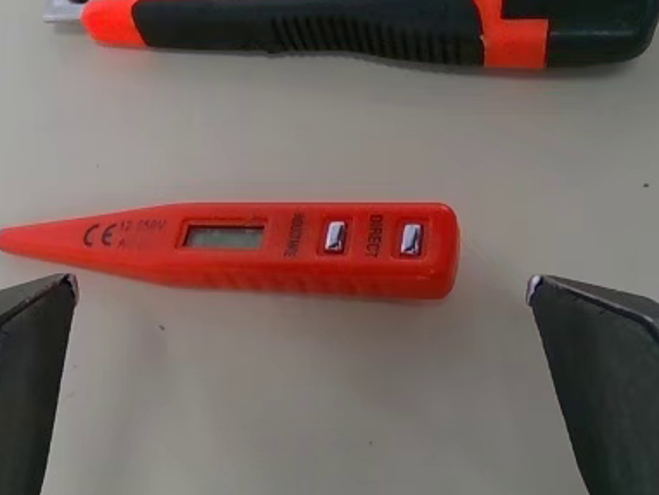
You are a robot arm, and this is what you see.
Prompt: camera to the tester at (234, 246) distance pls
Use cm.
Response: 13.0 cm

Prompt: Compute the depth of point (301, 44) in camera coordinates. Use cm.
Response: 15.9 cm

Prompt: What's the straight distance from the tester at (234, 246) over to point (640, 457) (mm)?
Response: 77 mm

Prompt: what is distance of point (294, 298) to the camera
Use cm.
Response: 13.1 cm

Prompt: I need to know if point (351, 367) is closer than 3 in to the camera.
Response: nope

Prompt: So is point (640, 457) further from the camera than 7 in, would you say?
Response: nope

